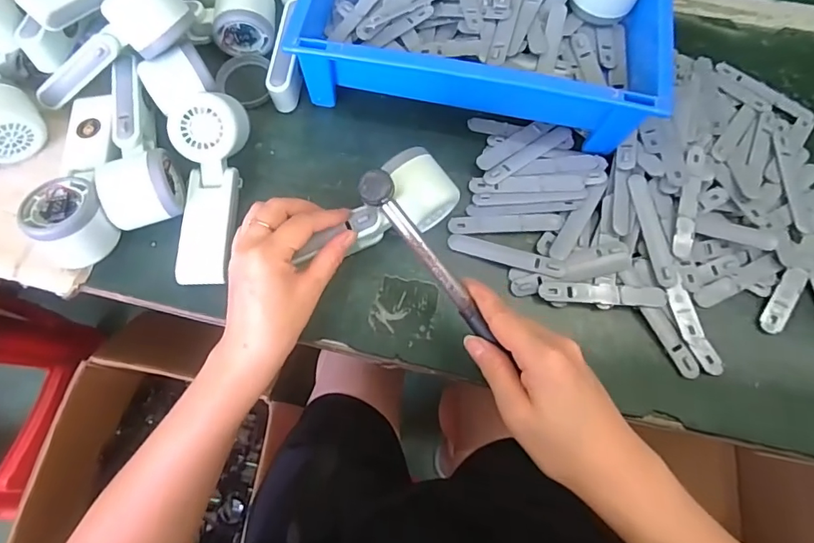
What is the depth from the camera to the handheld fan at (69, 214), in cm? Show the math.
Opposite edges: (49, 180), (91, 267)
Actual size across the line of sight ≈ 8.4 cm
Size in pixels = √((91 − 49)² + (267 − 180)²) = 97 px
Focal length ≈ 490 px
Depth = focal length × actual size / size in pixels = 490 × 8.4 / 97 = 42.4 cm
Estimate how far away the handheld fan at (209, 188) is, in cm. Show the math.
Opposite edges: (208, 92), (208, 285)
Actual size across the line of sight ≈ 16.0 cm
Size in pixels = 285 − 92 = 193 px
Depth = focal length × actual size / size in pixels = 490 × 16.0 / 193 = 40.6 cm
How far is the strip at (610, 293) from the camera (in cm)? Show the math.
Opposite edges: (538, 291), (665, 296)
Actual size across the line of sight ≈ 10.1 cm
Size in pixels = √((665 − 538)² + (296 − 291)²) = 127 px
Depth = focal length × actual size / size in pixels = 490 × 10.1 / 127 = 39.0 cm
